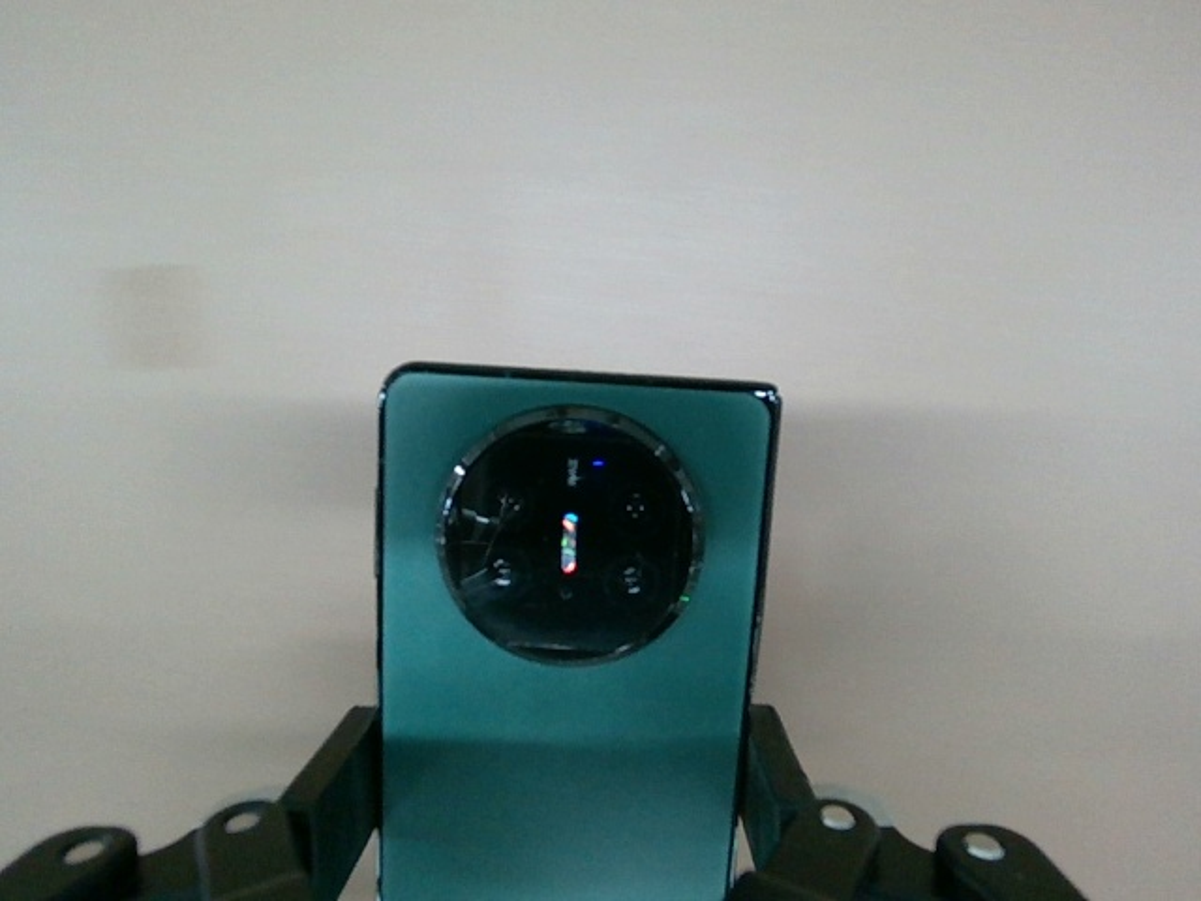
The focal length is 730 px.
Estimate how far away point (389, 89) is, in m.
0.201
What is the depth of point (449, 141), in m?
0.203
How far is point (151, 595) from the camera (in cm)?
22.4
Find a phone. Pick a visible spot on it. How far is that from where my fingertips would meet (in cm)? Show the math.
Where the fingertips would meet: at (560, 733), depth ≈ 16.4 cm
Phone: at (573, 517), depth ≈ 12.6 cm
Ahead = object depth - fingertip depth = 12.6 - 16.4 = -3.8 cm
Right of the fingertips ≈ 0.5 cm
Down from the fingertips ≈ -5.2 cm
Total distance = sqrt(ahead^2 + right^2 + down^2) = sqrt((-3.8)^2 + 0.5^2 + (-5.2)^2) = 6.5 cm
